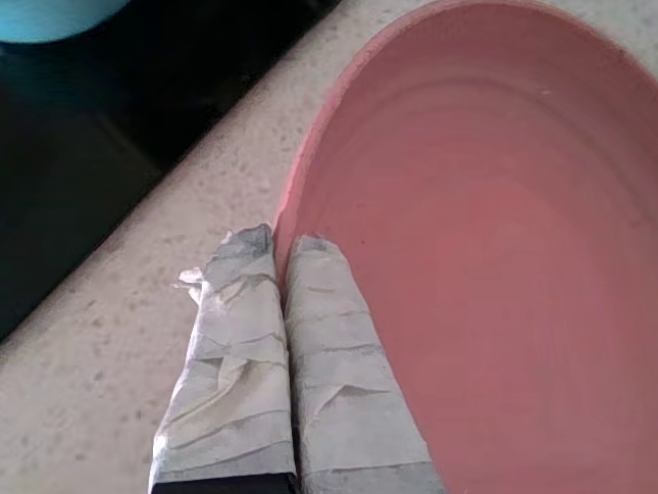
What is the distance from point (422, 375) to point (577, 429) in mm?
63

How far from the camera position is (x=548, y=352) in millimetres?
220

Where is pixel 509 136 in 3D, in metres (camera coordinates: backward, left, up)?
(-0.213, -0.052, 0.033)

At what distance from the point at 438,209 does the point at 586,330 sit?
0.07 meters

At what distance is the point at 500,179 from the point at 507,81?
2.8 centimetres

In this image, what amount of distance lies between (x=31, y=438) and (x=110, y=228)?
85mm

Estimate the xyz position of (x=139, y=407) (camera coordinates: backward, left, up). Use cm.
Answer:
(-23.2, 7.0, -5.9)

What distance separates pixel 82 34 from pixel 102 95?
0.03m

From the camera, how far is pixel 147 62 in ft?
0.80

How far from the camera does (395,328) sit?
186 millimetres

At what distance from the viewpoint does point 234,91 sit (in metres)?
0.25

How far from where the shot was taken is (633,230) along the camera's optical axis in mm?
234

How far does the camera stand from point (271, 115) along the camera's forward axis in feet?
0.82

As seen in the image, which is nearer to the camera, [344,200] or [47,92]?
[344,200]

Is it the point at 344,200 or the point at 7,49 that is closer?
the point at 344,200

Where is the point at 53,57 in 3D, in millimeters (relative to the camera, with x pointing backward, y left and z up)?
(-240, 105, 73)

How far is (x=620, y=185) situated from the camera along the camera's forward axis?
0.762 ft

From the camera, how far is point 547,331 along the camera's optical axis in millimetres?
220

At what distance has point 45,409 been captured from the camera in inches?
9.04
